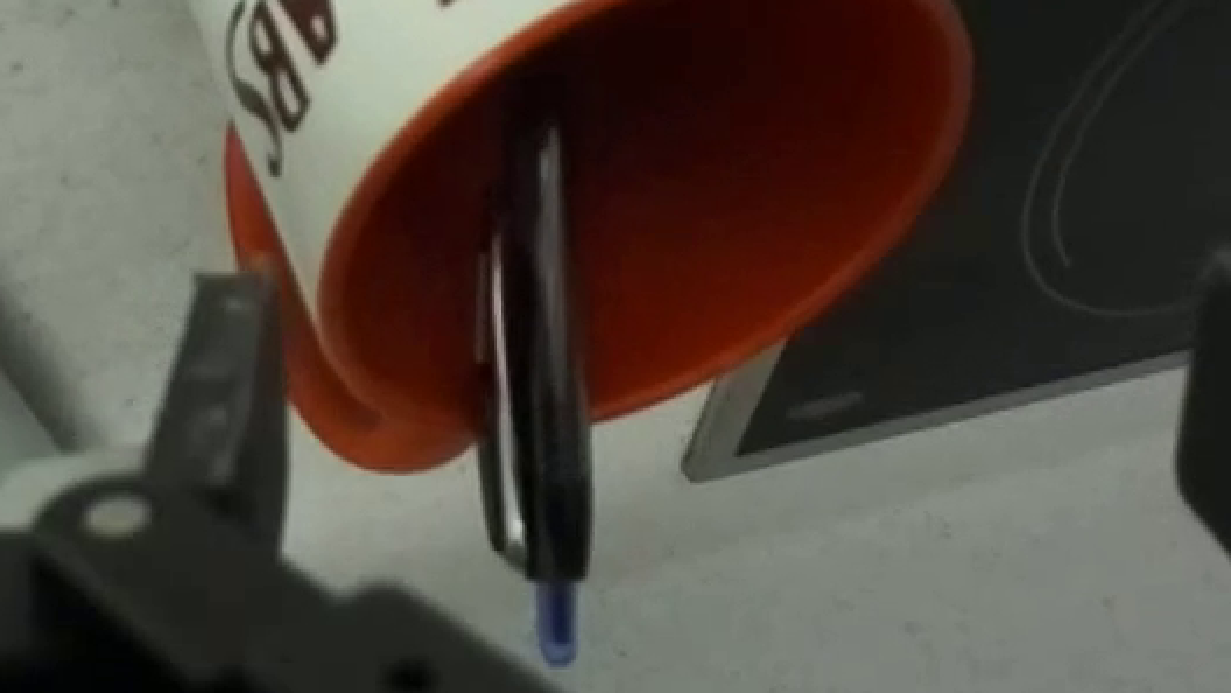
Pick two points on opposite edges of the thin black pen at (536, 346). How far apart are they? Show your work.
True size ≈ 6.2 cm
Edge pixels: (536, 103), (536, 591)
Apparent size = 591 − 103 = 488 px
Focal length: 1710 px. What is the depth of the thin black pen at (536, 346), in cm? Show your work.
Depth = focal length × true size / apparent size = 1710 × 6.2 / 488 = 21.7 cm
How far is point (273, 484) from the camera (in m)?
0.14
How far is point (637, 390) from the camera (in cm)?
23.4
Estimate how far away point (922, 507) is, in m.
0.53
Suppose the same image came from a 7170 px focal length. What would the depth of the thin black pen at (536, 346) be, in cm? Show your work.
Depth = focal length × true size / apparent size = 7170 × 6.2 / 488 = 91.1 cm
